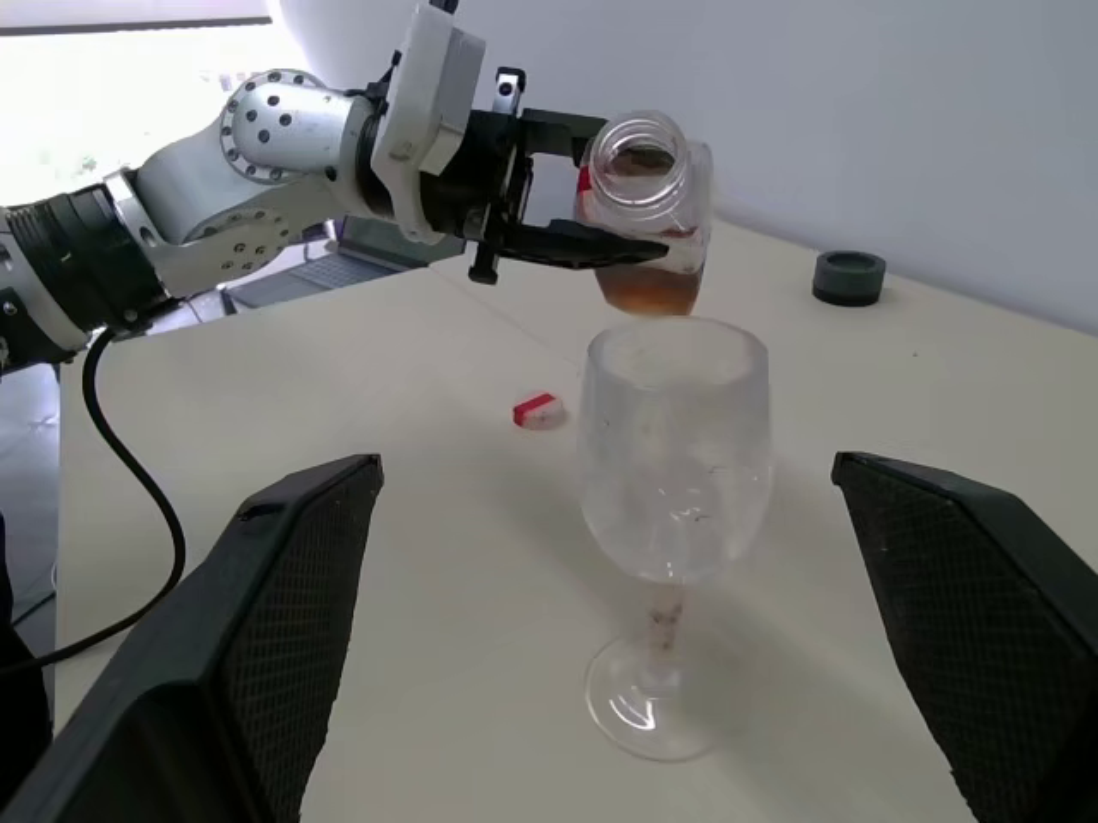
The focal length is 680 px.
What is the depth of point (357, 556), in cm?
9.2
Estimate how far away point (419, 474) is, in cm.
46.3
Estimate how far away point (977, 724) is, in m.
0.071
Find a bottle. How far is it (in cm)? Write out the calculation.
Pixel: (664, 189)
Edge pixels: (575, 213), (711, 213)
Apparent span = 711 - 575 = 136 px
True span ≈ 5.9 cm
Depth = focal length * true span / apparent span = 680 * 5.9 / 136 = 29.5 cm
